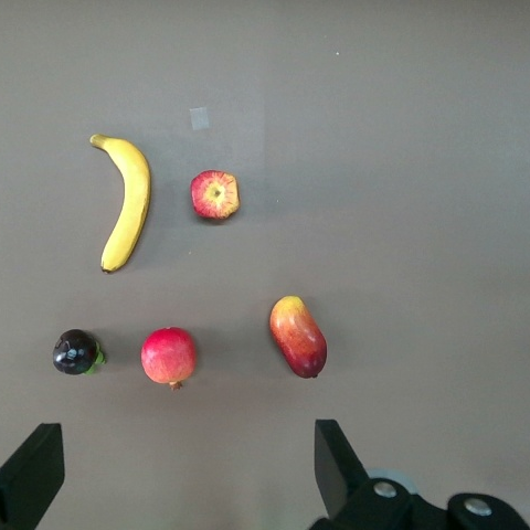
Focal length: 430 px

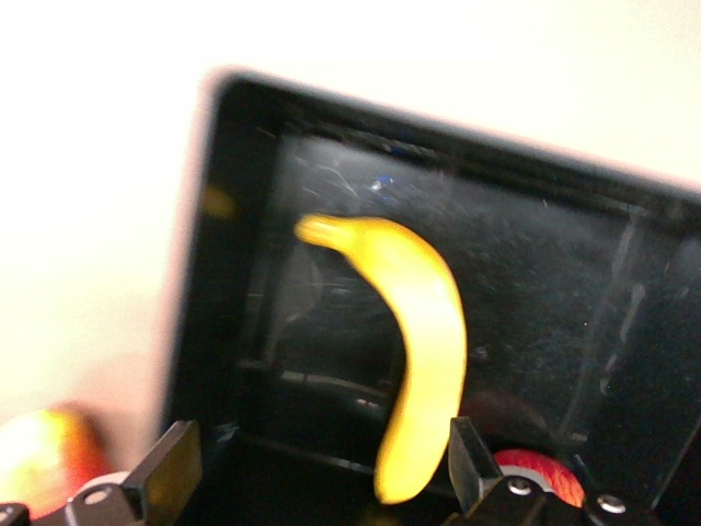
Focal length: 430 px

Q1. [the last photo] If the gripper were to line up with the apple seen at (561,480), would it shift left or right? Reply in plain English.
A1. With the gripper as reference, the apple seen at (561,480) sits to the right.

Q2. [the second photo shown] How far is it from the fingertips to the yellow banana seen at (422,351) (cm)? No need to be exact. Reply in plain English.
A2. Straight-line range from the fingertips to the yellow banana seen at (422,351): 8 cm.

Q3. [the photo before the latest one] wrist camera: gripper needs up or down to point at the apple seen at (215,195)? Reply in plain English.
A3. The gripper, to aim squarely at the apple seen at (215,195), must move in the image up.

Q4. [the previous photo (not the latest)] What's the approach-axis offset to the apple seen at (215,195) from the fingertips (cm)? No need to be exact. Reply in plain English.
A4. The forward offset of the apple seen at (215,195) from the gripper's fingertips along the gripper's pointing direction is 42 cm.

